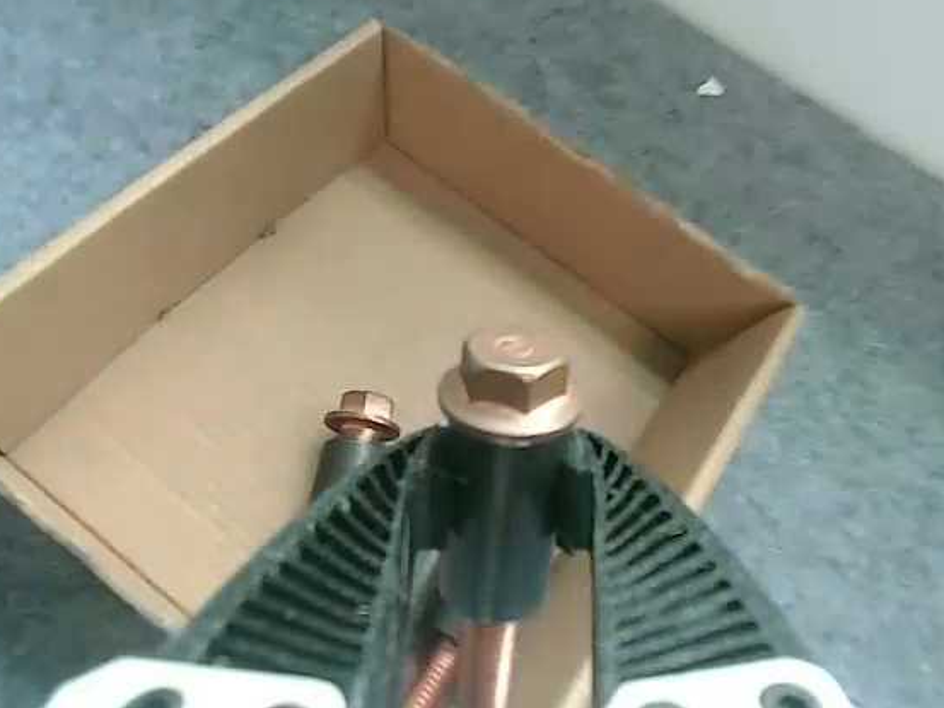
Input: Is the bare copper-coloured bolt near [509, 393] more than 40 mm in width?
Output: No.
Input: From the camera's point of view, which is nearer: the cardboard box near [376, 214] or the bare copper-coloured bolt near [509, 393]?
Output: The bare copper-coloured bolt.
